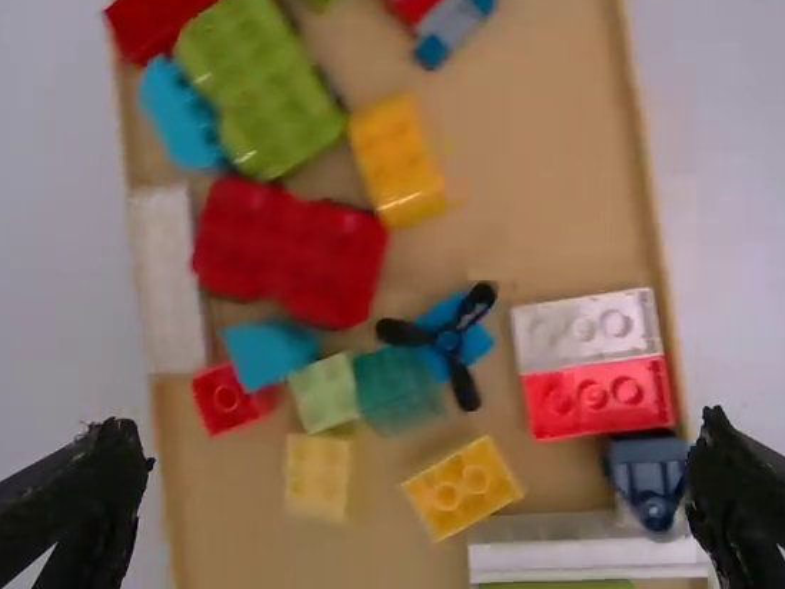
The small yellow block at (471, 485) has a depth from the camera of 26 centimeters.
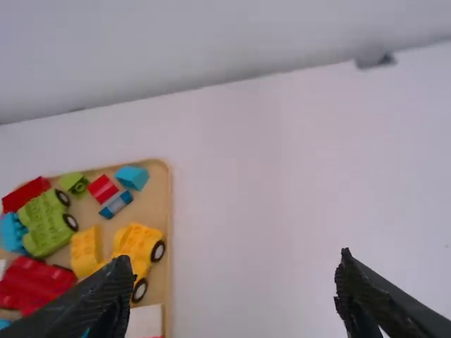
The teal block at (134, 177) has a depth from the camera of 39 centimeters.
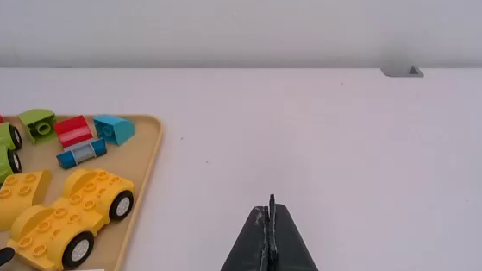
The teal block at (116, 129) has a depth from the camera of 39 centimeters.
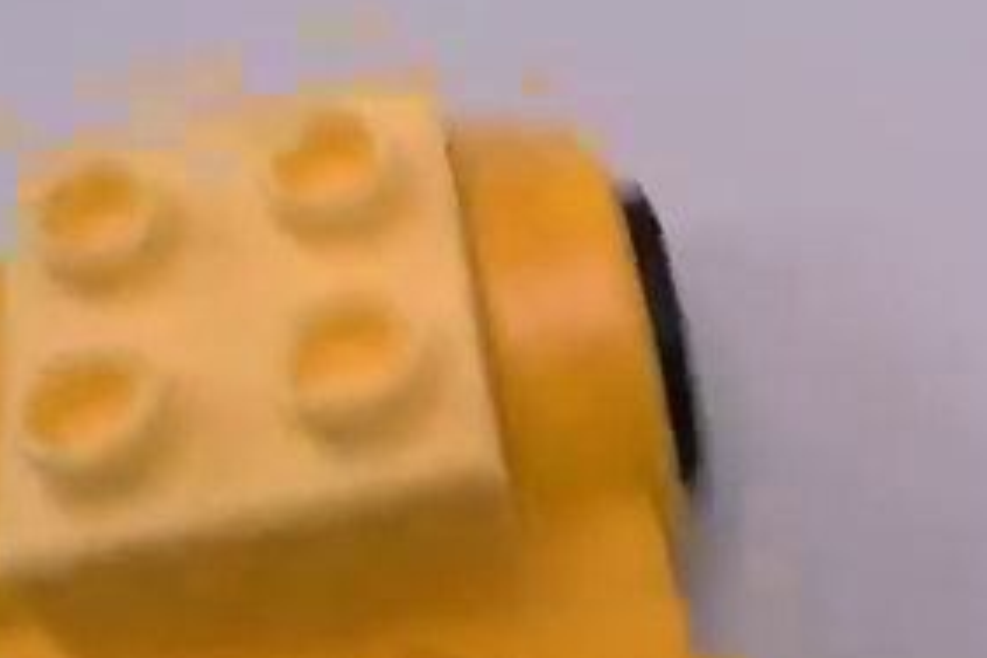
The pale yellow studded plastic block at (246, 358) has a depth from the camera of 9 centimeters.
